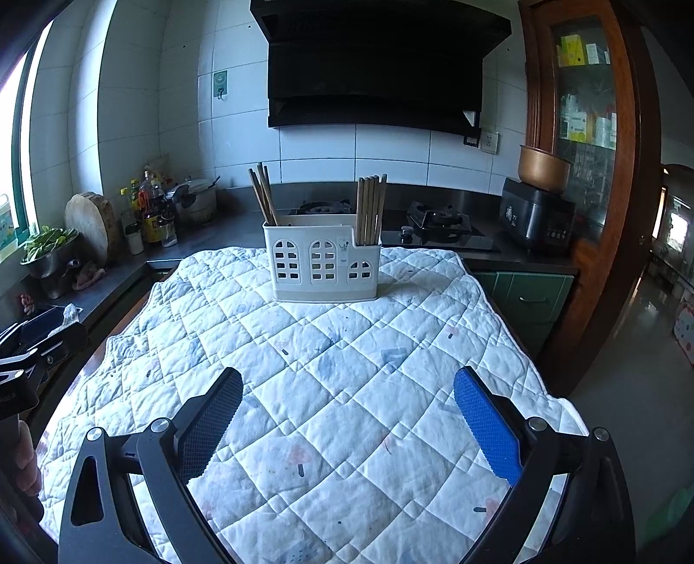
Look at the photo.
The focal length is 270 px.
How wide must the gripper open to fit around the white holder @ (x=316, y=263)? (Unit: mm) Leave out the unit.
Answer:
187
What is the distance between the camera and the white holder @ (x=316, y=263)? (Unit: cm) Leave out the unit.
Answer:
44.0
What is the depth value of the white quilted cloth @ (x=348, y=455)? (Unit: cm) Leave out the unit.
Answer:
24.2
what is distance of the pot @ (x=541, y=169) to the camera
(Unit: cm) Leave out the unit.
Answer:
67.8
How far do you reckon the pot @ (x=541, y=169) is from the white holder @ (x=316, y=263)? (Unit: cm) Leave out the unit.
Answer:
87.0
